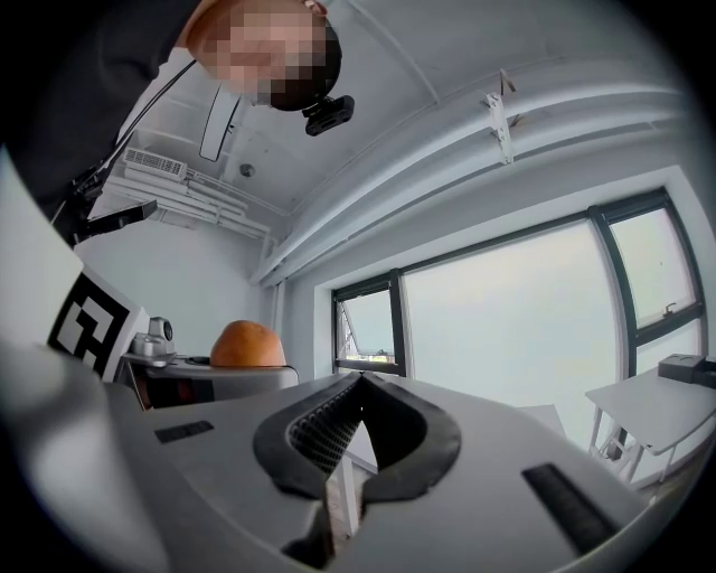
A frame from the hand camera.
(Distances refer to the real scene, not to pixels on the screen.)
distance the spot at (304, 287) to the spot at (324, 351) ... 0.8 metres
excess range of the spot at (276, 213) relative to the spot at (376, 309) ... 0.7 metres
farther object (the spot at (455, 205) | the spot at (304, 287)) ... The spot at (304, 287)
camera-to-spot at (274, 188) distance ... 2.1 metres
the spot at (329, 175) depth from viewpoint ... 2.0 metres
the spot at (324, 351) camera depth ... 1.8 metres
